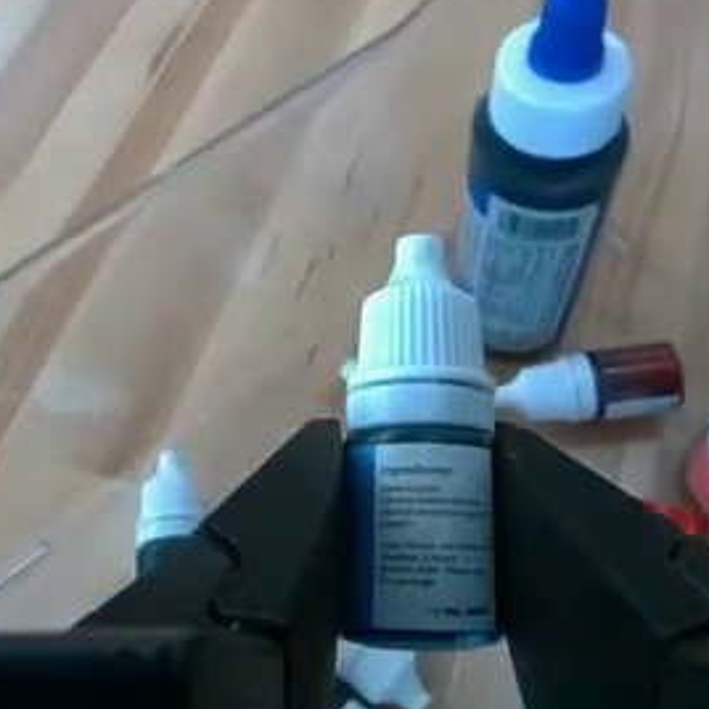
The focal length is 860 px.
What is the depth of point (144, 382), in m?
0.25
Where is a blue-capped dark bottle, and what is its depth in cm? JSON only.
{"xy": [546, 167], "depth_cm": 17.7}
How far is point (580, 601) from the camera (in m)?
0.08
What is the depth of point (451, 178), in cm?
27.9
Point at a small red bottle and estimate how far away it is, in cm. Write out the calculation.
Pixel: (599, 382)
Opposite edges: (585, 350), (593, 421)
Size in pixels = √((593 − 585)² + (421 − 350)²) = 71 px
Actual size ≈ 1.9 cm
Distance = focal length × actual size / size in pixels = 860 × 1.9 / 71 = 23.0 cm
